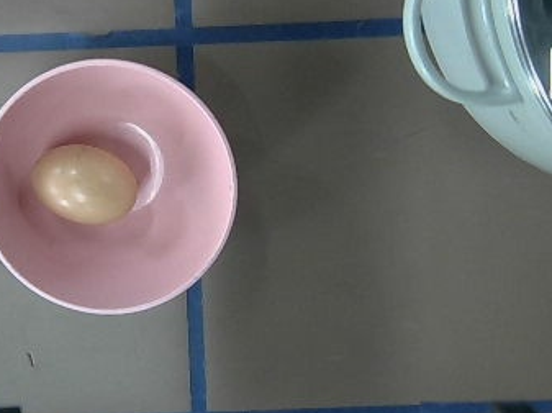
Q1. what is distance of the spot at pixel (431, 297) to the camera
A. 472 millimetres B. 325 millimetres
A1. A

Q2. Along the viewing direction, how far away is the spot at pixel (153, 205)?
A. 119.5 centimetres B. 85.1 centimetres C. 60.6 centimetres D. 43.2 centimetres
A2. D

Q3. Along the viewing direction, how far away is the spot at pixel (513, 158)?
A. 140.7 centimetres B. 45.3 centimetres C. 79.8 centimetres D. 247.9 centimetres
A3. B

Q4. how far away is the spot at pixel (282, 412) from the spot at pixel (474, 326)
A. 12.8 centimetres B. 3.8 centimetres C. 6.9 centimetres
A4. A

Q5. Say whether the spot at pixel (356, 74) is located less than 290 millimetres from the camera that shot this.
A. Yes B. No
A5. B

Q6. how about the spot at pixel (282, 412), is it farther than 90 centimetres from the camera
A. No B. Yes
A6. A

